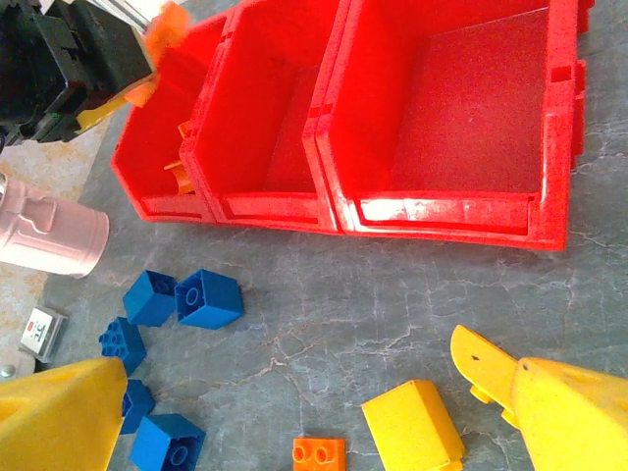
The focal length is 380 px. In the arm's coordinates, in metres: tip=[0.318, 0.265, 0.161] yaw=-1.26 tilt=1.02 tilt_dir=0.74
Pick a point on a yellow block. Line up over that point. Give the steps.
Yellow block: at (415, 436)
Spot straight below the gripper: (473, 393)
Error right in the image ~ -0.022 m
Error up in the image ~ -0.018 m
Image right, in the arm's axes = (cos(yaw), sin(yaw)) = (cos(-1.26), sin(-1.26)) = (0.306, -0.952)
Image up, in the arm's axes = (-sin(yaw), cos(yaw)) = (0.952, 0.306)
Move = error right * image right + error up * image up = -0.022 * (0.306, -0.952) + (-0.018) * (0.952, 0.306) = (-0.024, 0.015) m
Goal = tip + move = (0.318, 0.265) + (-0.024, 0.015) = (0.294, 0.280) m
Length of the move = sqrt((-0.024)**2 + 0.015**2) = 0.028 m
Already lined up (within 0.02 m)? 0.028 >= 0.02, so no
